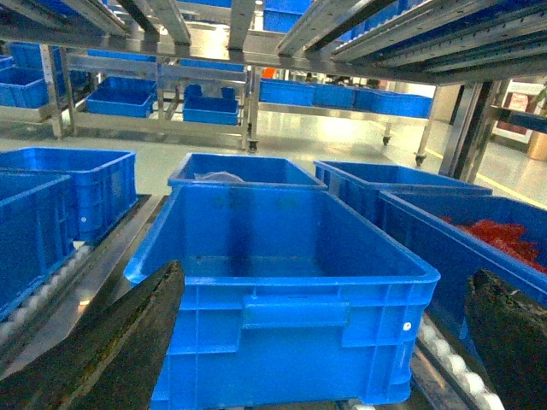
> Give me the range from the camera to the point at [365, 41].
80.2 centimeters
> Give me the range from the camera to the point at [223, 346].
33.3 centimeters
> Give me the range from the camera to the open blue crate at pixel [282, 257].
77.5 centimeters
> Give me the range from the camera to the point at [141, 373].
7.7 centimeters
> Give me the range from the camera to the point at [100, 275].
61.3 centimeters
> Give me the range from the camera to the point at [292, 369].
35.9 centimeters
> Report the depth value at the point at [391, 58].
100.7 centimeters
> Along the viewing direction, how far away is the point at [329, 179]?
108.5 centimeters
